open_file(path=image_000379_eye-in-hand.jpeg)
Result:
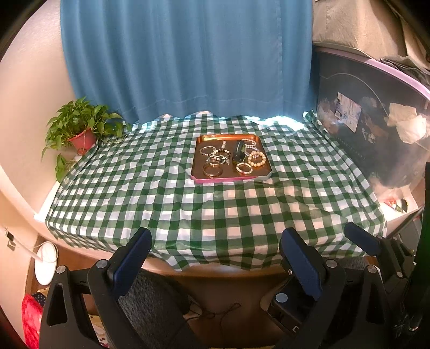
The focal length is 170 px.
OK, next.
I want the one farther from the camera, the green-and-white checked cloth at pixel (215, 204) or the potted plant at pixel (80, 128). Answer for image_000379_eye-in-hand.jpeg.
the potted plant
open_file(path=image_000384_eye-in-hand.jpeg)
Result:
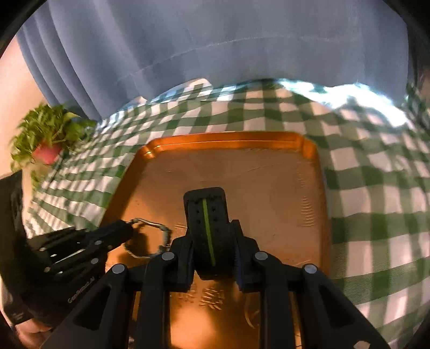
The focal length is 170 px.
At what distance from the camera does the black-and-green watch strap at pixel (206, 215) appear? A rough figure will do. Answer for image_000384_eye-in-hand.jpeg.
0.10 meters
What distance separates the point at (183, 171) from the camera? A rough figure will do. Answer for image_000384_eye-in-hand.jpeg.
0.21 meters
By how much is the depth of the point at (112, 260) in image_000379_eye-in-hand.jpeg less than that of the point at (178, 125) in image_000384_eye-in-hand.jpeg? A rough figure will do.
0.20 meters
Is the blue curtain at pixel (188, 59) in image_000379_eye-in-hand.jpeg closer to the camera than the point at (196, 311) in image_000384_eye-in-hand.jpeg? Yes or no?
no
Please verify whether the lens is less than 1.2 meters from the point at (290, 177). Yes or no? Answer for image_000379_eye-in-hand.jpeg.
yes
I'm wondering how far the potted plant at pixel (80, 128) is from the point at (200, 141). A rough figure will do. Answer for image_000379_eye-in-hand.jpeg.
0.61 meters
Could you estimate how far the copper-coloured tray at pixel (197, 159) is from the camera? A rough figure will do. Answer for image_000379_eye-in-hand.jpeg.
0.58 meters
